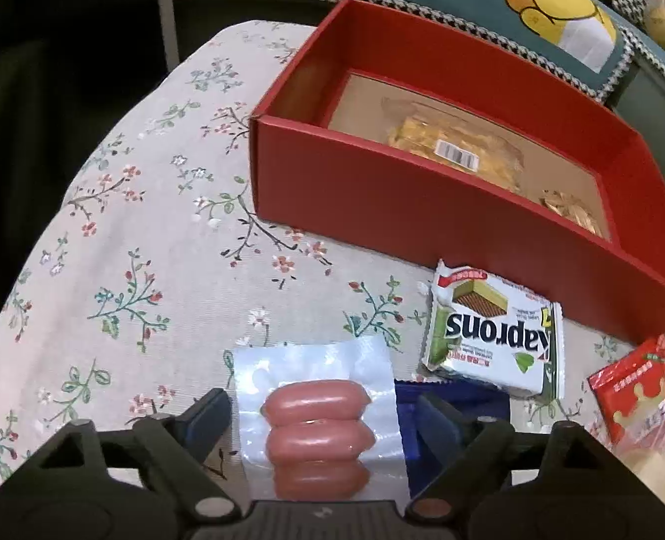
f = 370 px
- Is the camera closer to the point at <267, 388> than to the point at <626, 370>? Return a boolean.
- True
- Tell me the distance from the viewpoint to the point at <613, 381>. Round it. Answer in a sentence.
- Seen from the camera, the point at <613, 381> lies at a depth of 17 centimetres.
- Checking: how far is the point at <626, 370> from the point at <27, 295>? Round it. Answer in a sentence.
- distance from the point at <626, 370> to the point at <27, 295> is roughly 36 centimetres
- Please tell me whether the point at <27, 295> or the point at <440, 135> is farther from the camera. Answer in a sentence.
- Seen from the camera, of the point at <27, 295> and the point at <440, 135> the further one is the point at <440, 135>.
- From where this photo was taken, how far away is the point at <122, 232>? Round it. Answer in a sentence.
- Along the camera's viewing axis, the point at <122, 232> is 18 centimetres out.
